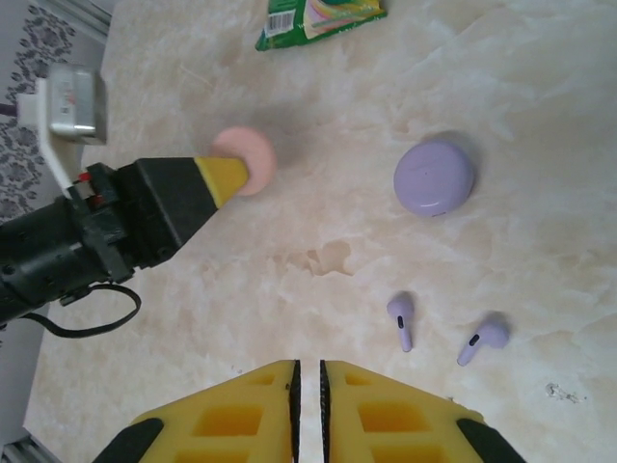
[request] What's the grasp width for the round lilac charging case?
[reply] 0.048 meters wide.
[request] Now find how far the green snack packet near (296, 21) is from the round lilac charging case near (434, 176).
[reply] About 0.204 meters, straight-line.
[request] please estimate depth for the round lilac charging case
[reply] Roughly 0.232 meters from the viewpoint.
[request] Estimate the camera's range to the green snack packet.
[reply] Somewhere near 0.334 meters.
